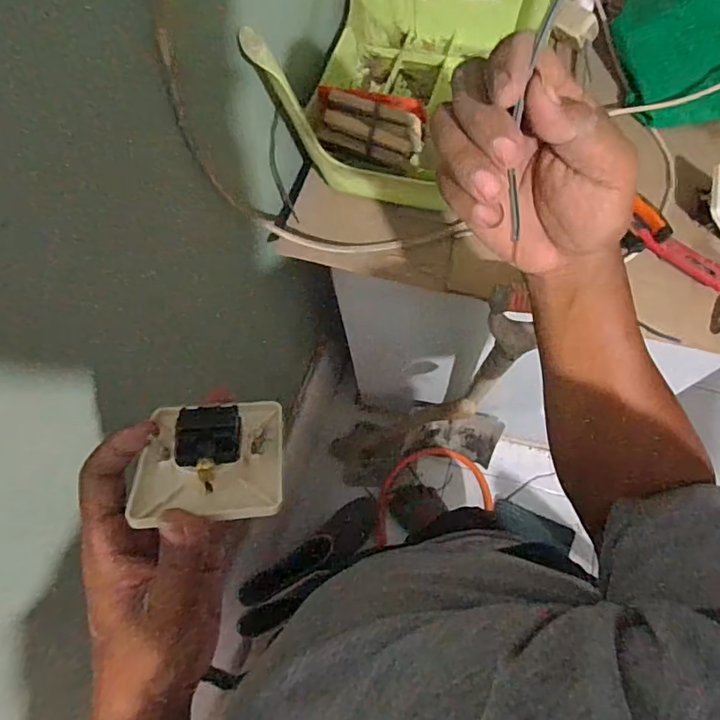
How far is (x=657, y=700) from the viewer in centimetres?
19.1

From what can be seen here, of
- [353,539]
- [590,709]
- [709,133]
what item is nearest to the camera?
[590,709]

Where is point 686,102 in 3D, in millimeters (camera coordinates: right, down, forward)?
(468, -368, 680)

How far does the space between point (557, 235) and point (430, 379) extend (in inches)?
31.66

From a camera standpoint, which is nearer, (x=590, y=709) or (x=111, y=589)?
(x=590, y=709)

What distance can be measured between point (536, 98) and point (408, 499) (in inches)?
49.83

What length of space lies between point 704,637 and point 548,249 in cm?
19.6

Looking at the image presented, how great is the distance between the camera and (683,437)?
333mm

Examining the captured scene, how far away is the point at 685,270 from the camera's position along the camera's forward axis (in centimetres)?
61.0

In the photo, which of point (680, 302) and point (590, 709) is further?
point (680, 302)

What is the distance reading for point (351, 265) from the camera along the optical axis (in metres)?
0.701

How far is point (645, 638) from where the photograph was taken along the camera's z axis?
21.2cm

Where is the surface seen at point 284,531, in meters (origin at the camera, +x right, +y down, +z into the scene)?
(-0.171, 0.399, 1.281)

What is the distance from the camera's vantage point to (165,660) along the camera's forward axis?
0.962 feet

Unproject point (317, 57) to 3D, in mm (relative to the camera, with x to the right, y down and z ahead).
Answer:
(-60, -441, 724)

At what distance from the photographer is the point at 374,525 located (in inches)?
54.11

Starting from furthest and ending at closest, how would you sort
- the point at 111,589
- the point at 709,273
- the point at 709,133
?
1. the point at 709,133
2. the point at 709,273
3. the point at 111,589

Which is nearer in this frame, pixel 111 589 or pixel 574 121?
pixel 574 121

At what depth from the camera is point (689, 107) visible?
682mm

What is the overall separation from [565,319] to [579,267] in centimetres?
4.1

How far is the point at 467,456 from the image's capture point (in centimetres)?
138.3

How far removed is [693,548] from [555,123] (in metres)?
0.228

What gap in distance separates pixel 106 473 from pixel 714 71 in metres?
0.854
